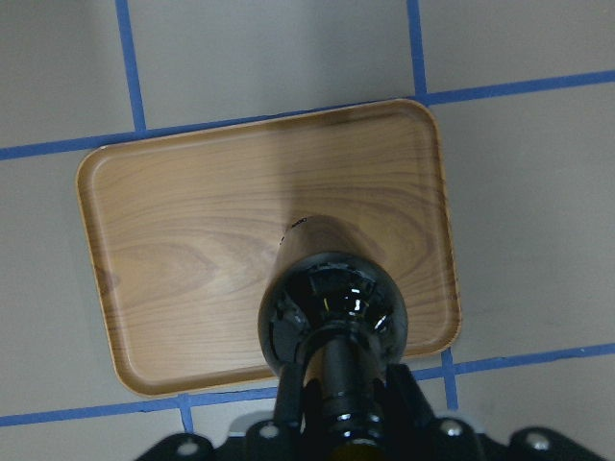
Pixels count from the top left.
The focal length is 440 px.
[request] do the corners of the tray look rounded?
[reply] yes, its corners are rounded.
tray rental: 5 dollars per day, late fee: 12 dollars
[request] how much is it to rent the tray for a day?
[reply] 5 dollars
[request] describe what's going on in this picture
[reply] a wood-look tray sits on a pale grey surface crossed by blue lines. a shiny black, rounded object with a brownish part behind it is in front of the tray, and dark gripper parts show along the bottom edge.
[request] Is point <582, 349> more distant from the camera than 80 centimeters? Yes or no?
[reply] no
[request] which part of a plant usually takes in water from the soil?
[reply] the roots
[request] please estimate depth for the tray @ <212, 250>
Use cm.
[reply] 39.0
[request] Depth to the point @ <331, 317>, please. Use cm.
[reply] 19.1
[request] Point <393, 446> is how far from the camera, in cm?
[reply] 12.1
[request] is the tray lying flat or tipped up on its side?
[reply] lying flat
